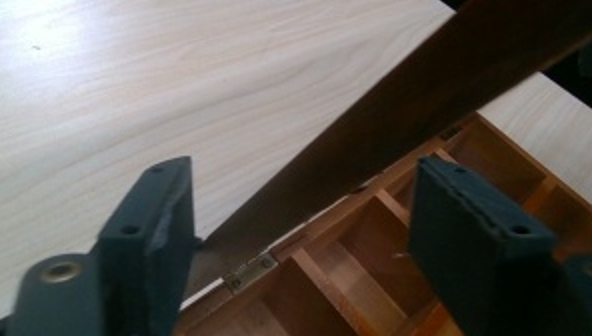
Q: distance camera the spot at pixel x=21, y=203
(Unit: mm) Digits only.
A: 211
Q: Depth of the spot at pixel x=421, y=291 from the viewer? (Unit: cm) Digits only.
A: 24.6
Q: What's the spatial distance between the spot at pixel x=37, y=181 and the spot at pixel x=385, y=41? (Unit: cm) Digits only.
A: 35.1
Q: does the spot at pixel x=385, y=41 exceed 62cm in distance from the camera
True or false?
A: false
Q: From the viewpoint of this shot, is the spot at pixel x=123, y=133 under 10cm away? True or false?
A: false
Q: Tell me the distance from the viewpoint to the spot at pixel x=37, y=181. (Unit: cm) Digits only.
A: 22.2
